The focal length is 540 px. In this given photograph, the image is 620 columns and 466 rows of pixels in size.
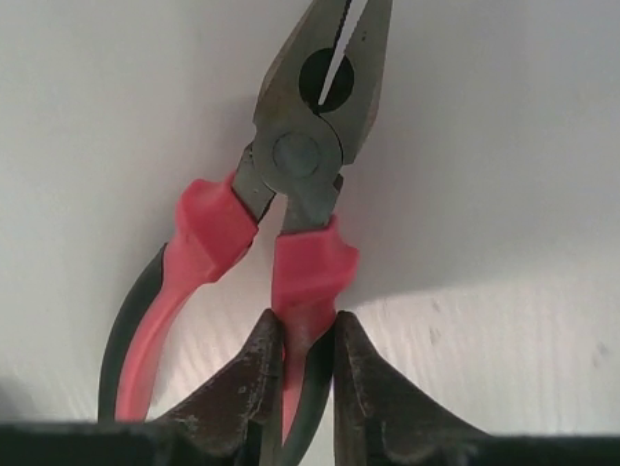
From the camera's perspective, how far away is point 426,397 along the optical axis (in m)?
0.087

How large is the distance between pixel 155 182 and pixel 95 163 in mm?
18

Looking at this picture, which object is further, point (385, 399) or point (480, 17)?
point (480, 17)

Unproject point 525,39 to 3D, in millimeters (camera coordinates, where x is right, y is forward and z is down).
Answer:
(51, 127, -45)

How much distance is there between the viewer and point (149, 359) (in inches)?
5.99

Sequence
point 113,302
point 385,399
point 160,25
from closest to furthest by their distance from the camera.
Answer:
point 385,399 → point 160,25 → point 113,302

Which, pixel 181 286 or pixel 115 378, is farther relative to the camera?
pixel 115 378

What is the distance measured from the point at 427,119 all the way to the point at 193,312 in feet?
0.300

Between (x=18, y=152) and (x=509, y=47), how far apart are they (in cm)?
13.8

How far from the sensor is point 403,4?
0.129 meters

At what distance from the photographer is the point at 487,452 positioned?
33 millimetres

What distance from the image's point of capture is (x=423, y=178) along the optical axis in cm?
14.2

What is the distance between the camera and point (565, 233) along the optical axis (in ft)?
0.464

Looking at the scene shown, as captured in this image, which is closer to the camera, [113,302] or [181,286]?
[181,286]

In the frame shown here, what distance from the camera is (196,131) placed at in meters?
0.149

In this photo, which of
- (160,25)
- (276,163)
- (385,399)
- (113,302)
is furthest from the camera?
(113,302)

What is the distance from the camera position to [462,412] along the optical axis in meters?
0.166

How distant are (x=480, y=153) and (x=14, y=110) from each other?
13.0 cm

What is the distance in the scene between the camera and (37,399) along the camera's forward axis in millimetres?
194

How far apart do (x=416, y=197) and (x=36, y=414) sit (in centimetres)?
16.0

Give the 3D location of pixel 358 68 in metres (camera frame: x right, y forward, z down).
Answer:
(0.010, 0.114, -0.034)

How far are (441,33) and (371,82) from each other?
0.029 meters

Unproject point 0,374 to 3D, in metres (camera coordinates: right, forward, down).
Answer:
(-0.112, 0.193, 0.051)
